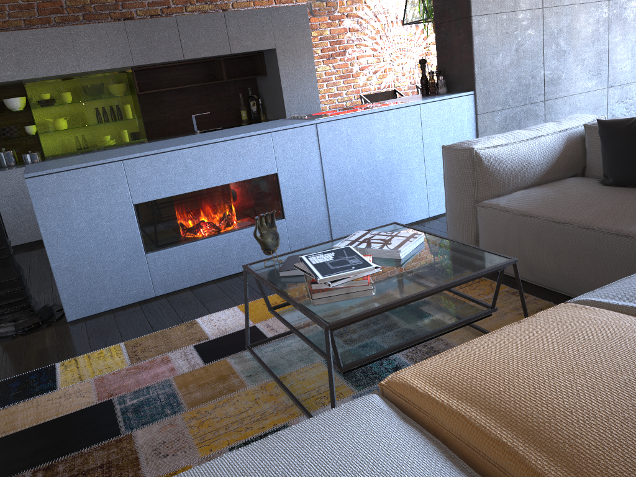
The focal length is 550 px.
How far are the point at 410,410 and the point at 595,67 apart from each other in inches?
162

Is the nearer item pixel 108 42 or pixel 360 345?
pixel 360 345

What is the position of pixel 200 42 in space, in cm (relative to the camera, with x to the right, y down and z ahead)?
(-112, -190, 525)

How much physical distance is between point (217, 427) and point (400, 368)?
707 millimetres

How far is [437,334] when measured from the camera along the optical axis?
1.90m

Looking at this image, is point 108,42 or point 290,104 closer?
point 108,42

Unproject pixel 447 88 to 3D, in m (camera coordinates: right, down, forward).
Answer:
(0.99, -1.17, 4.19)

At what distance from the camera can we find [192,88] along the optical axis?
599 centimetres

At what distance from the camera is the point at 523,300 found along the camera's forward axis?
1.95 m

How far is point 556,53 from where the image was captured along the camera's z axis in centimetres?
420

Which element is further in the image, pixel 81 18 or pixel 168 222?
pixel 81 18

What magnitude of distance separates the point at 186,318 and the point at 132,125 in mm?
3210

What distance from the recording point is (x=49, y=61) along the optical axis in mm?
4737

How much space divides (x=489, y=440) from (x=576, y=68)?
405cm

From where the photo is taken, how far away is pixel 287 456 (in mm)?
1146

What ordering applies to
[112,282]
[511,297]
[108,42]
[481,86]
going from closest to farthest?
[511,297] < [112,282] < [481,86] < [108,42]

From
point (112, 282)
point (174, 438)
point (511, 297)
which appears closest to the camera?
point (174, 438)

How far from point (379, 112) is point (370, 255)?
6.24ft

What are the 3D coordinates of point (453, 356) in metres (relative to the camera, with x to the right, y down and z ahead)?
(0.35, 0.30, 1.43)

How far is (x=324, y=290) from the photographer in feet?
5.82

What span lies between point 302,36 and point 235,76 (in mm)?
930

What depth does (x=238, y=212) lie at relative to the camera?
3363 millimetres

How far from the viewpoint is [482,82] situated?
3.95 meters
